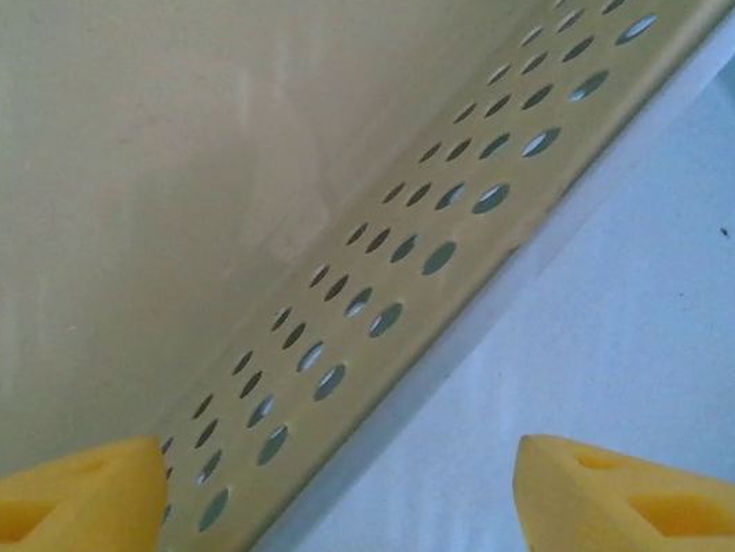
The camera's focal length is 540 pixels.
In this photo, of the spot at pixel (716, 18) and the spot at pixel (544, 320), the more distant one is the spot at pixel (544, 320).
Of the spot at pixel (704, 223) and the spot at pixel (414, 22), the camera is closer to the spot at pixel (414, 22).
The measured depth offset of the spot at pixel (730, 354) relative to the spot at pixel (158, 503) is 12 centimetres.
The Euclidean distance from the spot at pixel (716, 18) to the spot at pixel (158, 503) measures 12 centimetres.
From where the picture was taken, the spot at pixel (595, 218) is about 18 centimetres away.
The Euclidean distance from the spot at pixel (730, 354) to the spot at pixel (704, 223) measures 5 centimetres.
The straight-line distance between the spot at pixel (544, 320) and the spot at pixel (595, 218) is 4 centimetres.
